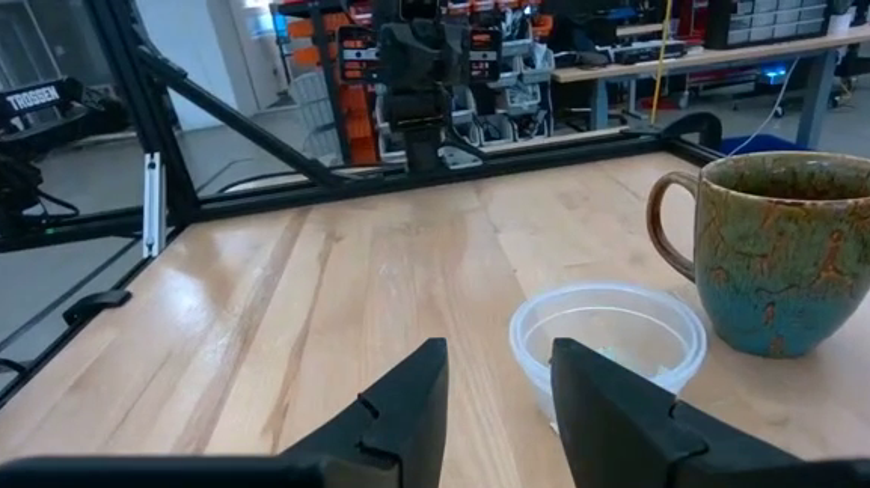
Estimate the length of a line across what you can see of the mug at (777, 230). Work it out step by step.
True size ≈ 13.3 cm
Edges: (777, 152), (777, 356)
Apparent size = 356 − 152 = 204 px
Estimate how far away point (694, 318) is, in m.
0.263
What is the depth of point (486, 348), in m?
0.354
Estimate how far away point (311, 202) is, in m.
0.741
